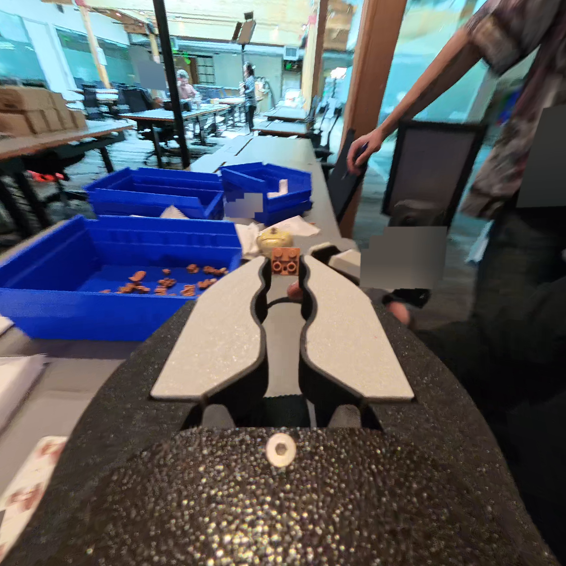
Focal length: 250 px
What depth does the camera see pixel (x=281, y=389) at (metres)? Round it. 0.32 m
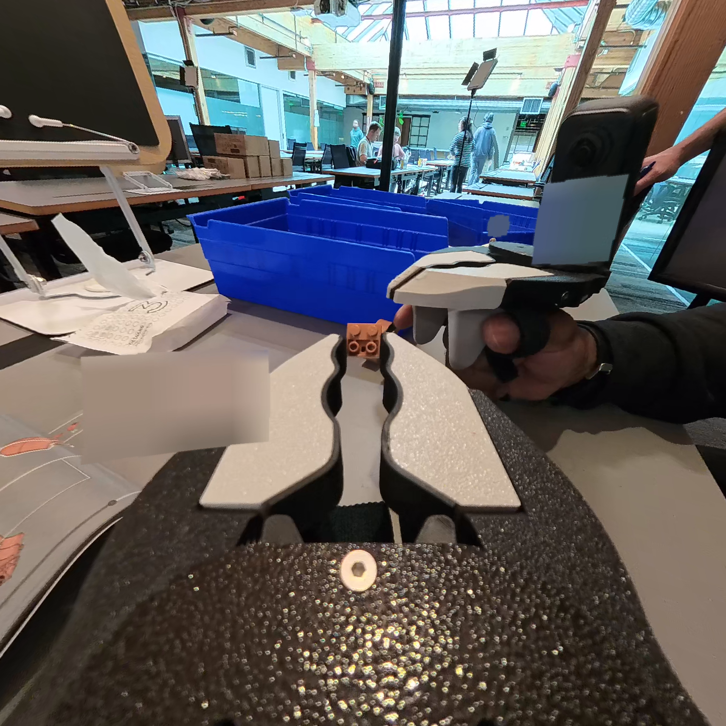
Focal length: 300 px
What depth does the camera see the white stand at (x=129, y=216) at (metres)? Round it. 0.44 m
